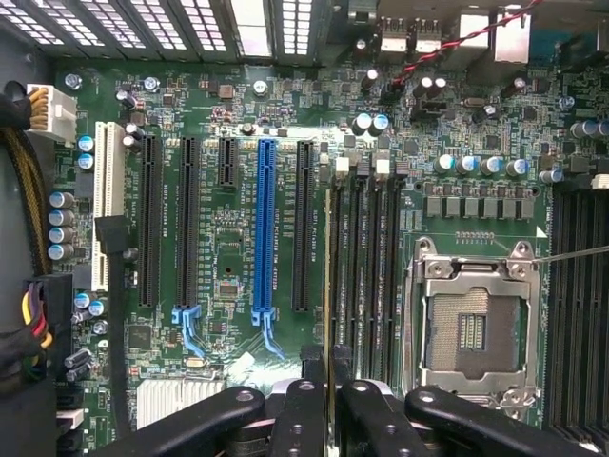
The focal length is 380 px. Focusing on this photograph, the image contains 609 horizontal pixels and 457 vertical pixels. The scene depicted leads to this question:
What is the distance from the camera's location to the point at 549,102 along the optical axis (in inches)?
8.20

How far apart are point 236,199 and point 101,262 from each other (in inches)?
2.96

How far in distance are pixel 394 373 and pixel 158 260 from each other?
143 millimetres

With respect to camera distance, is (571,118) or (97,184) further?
(571,118)

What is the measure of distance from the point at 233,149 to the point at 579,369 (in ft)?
0.744

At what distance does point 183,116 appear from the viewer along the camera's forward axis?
202 millimetres

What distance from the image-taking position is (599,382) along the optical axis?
0.208m

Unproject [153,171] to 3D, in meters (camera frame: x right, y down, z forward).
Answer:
(-0.078, -0.032, 0.194)

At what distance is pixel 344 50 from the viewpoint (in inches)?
8.01

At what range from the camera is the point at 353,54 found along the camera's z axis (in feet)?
0.663

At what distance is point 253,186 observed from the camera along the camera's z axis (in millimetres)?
204

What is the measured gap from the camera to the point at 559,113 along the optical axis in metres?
0.209

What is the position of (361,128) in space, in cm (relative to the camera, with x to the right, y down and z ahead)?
(3.0, -5.5, 19.8)

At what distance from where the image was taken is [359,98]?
0.205 metres

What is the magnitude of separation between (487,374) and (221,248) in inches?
6.35
